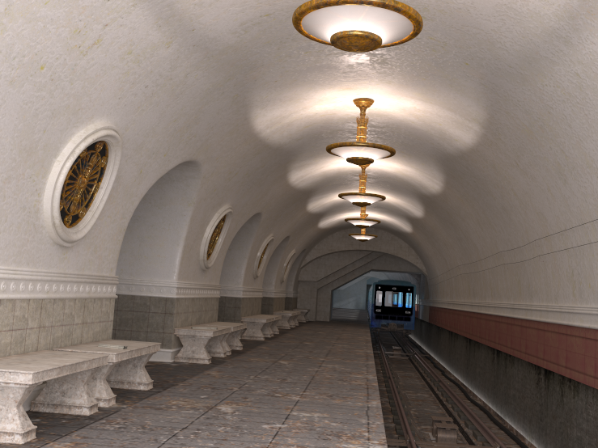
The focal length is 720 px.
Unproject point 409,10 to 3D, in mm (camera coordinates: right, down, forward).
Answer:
(803, -1549, 5175)

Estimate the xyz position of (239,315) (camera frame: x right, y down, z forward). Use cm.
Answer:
(-139, 216, 1695)

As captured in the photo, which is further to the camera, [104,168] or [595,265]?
[595,265]

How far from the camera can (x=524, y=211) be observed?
10.7 meters

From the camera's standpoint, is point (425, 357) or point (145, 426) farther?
point (425, 357)

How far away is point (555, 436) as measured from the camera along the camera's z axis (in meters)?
10.1

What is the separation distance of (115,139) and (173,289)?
14.9 feet

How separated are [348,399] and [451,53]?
402cm

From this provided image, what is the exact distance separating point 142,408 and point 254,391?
1.85 meters

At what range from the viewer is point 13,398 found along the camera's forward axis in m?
5.11

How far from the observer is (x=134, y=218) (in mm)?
11068

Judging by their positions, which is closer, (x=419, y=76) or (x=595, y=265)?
(x=595, y=265)

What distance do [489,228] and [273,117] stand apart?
5.43m

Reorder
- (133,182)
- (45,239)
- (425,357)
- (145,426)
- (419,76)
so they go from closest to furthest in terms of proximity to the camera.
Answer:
(145,426), (45,239), (133,182), (419,76), (425,357)

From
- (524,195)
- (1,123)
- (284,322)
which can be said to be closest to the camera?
(1,123)

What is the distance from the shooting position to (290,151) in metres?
12.8

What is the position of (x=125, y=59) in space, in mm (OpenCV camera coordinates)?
(-1499, -1426, 6236)

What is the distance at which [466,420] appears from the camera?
42.5 feet

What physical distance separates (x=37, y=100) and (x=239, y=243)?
11487 mm

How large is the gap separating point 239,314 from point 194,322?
461 centimetres

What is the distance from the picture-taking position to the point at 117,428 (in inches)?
228

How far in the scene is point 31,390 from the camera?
17.1 feet

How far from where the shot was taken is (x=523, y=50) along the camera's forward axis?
677cm
